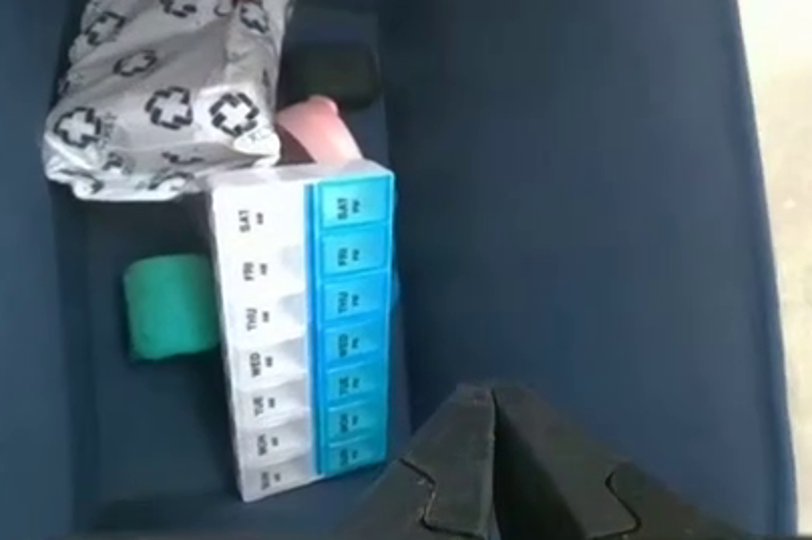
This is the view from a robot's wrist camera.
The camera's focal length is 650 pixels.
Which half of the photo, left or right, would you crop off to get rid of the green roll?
Left
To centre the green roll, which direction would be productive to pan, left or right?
Left
